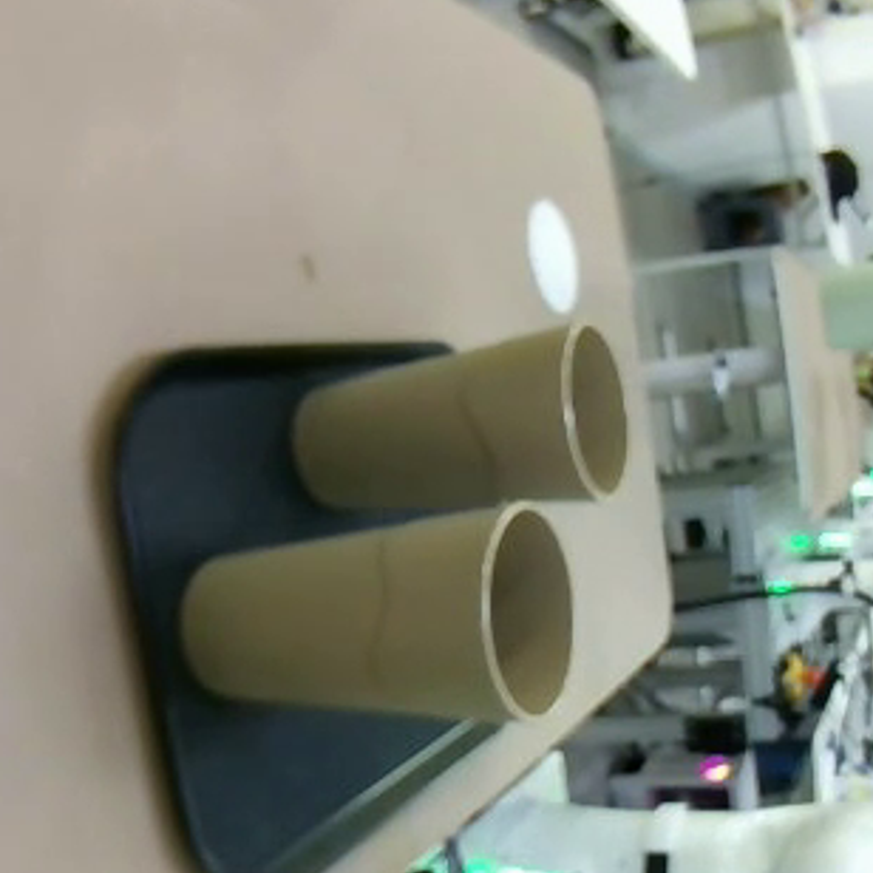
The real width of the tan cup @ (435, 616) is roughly 7.0 cm.
